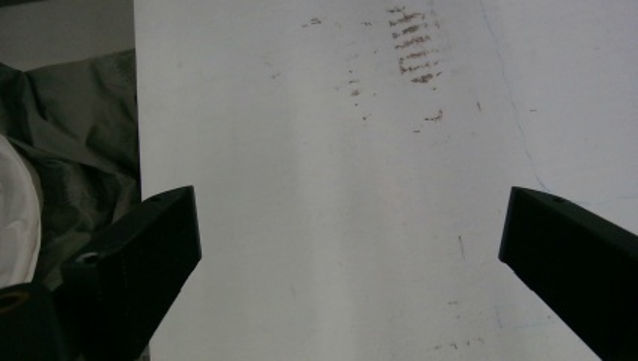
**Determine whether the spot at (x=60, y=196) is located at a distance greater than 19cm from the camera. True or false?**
True.

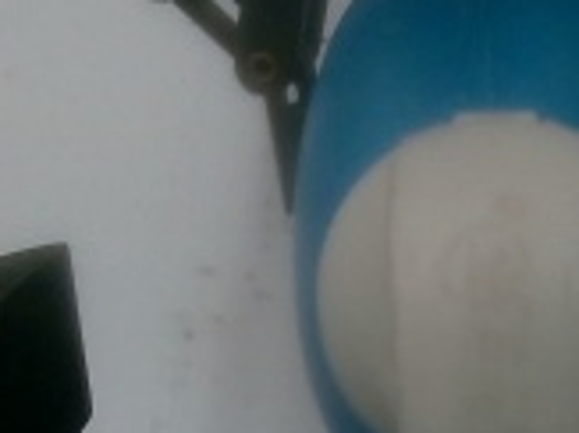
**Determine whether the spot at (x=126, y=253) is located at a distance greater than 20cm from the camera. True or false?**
True.

